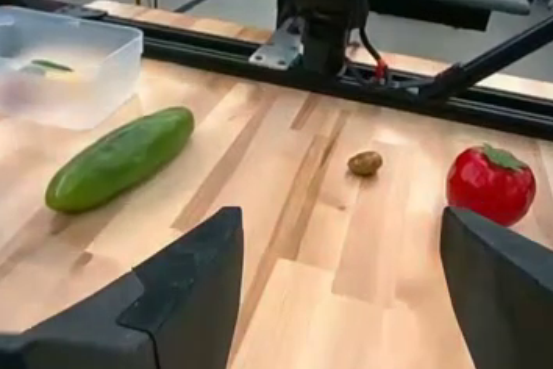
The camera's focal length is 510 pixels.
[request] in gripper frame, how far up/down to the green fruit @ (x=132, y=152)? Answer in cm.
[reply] The TCP, moving up or down in gripper coordinates to center on the green fruit @ (x=132, y=152), needs to go 10 centimeters down.
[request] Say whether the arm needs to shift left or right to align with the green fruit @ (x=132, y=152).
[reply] I'd say left.
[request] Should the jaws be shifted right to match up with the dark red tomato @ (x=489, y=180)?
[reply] Yes.
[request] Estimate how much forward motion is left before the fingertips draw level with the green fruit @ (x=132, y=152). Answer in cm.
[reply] Still 29 centimeters.
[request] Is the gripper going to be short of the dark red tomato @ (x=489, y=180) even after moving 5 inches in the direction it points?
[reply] Yes.
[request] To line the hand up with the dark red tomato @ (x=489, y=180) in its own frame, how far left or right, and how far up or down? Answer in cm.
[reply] It's 14 centimeters to the right and 11 centimeters down in the gripper's frame.
